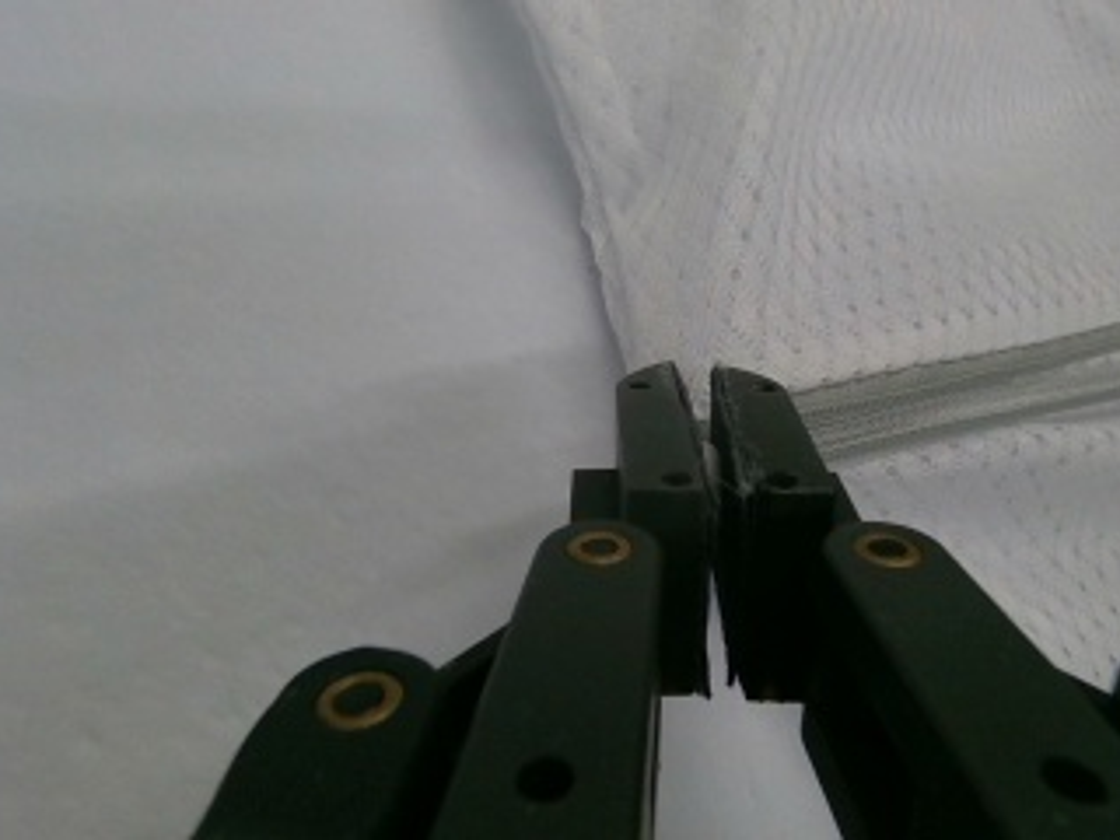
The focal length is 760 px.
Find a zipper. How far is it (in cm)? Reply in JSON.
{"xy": [1065, 369], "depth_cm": 21.5}
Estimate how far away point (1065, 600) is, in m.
0.181
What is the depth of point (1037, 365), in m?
0.209
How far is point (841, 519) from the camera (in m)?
0.082
